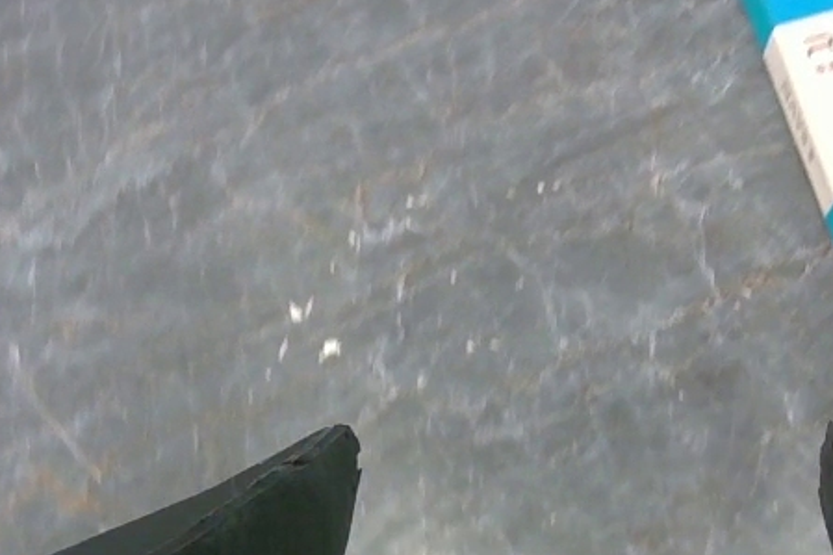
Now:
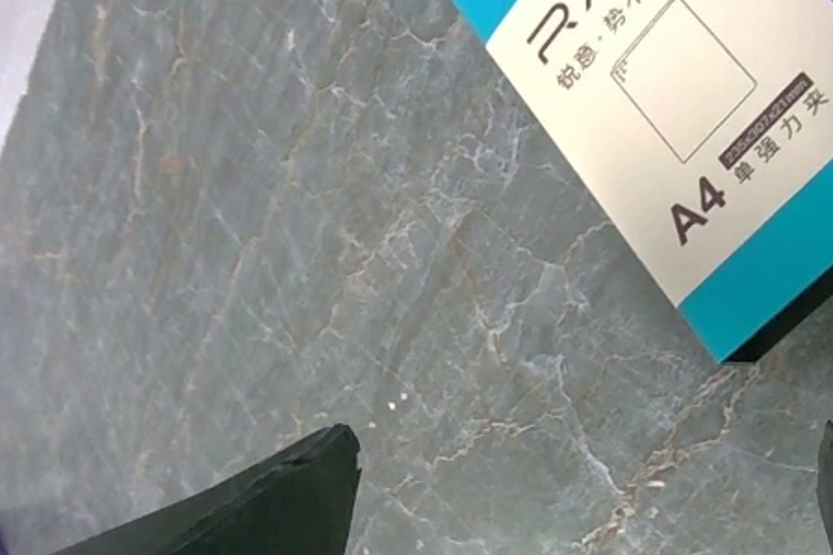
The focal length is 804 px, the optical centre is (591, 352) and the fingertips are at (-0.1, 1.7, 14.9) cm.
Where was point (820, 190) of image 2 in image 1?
out of view
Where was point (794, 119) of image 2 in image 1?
out of view
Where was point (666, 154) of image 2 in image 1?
out of view
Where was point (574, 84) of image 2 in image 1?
[822, 74]
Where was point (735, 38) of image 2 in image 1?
out of view
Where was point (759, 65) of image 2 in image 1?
out of view
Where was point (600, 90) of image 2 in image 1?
out of view
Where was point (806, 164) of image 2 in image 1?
out of view
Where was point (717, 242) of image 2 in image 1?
out of view
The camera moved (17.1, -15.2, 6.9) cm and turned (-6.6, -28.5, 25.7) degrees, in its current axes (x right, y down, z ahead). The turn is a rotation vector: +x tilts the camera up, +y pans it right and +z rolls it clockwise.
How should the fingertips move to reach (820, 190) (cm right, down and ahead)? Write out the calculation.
Match in image 1: out of view, so can't triangulate
Depth by eye ≈ 14.3 cm
Right of the camera = (x − centre x) × depth ÷ focal length = (820 − 591) × 14.3 ÷ 804 = 4.1 cm
Down from the camera = (y − centre y) × depth ÷ focal length = (190 − 352) × 14.3 ÷ 804 = -2.9 cm
From the fingertips = (right, down, depth) − fingertips = (4.1, -2.9, 14.3) − (-0.1, 1.7, 14.9) = (4.2, -4.6, -0.6) cm
Between the fingers? no
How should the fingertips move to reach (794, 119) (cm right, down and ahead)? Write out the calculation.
Match in image 1: out of view, so can't triangulate
Depth by eye ≈ 14.5 cm
Right of the camera = (x − centre x) × depth ÷ focal length = (794 − 591) × 14.5 ÷ 804 = 3.7 cm
Down from the camera = (y − centre y) × depth ÷ focal length = (119 − 352) × 14.5 ÷ 804 = -4.2 cm
From the fingertips = (right, down, depth) − fingertips = (3.7, -4.2, 14.5) − (-0.1, 1.7, 14.9) = (3.8, -5.9, -0.4) cm
Between the fingers? no
